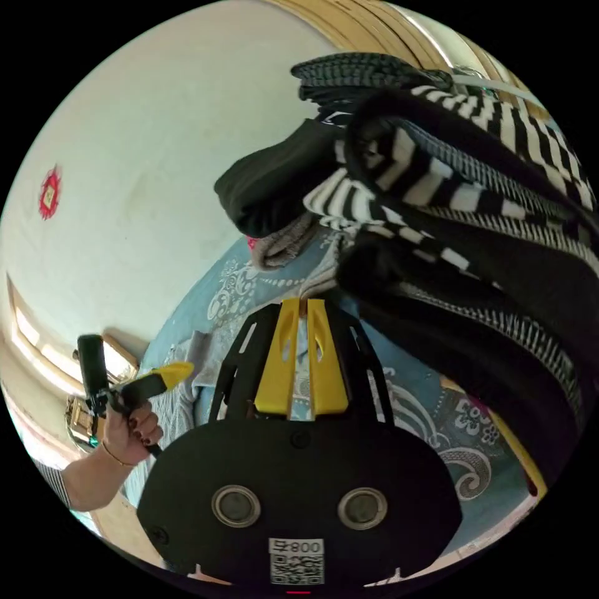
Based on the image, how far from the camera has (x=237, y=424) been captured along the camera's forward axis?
4.7cm

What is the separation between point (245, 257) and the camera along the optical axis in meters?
0.432

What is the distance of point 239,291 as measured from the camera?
1.146ft

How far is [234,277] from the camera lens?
401 millimetres

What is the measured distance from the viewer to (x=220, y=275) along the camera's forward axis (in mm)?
473

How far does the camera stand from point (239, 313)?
0.985 ft

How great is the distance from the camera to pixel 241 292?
339 millimetres

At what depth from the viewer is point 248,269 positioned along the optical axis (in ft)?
1.237

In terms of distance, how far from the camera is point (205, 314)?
0.393 meters
